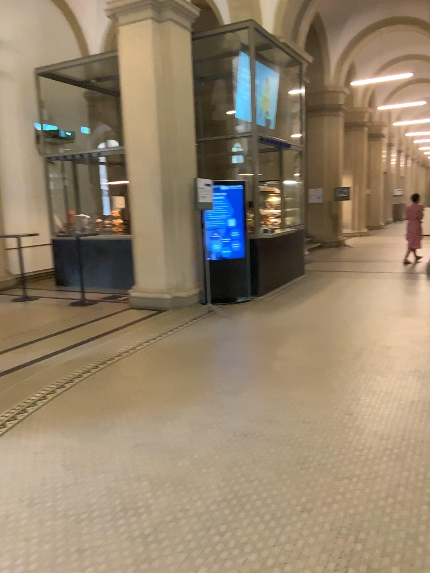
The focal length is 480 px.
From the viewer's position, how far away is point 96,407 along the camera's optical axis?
3570mm

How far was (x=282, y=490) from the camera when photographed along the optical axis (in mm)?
2473

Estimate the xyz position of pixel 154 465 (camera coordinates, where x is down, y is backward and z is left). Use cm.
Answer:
(104, -275, 35)

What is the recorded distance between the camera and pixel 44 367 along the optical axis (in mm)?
4457

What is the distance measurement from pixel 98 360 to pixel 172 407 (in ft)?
4.51

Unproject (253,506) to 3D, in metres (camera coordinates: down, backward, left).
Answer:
(1.09, -2.35, -0.18)

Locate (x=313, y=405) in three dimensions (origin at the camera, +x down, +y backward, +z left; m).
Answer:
(0.88, -3.48, -0.71)

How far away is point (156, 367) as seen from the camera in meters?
4.41

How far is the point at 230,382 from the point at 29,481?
70.3 inches

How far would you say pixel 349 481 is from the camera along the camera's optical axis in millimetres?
2527

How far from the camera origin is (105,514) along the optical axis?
233 cm

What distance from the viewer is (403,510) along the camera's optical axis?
89.6 inches

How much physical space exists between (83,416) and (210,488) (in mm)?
1307

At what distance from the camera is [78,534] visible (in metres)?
2.19

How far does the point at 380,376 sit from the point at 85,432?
7.81ft

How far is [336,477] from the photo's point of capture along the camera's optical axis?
101 inches
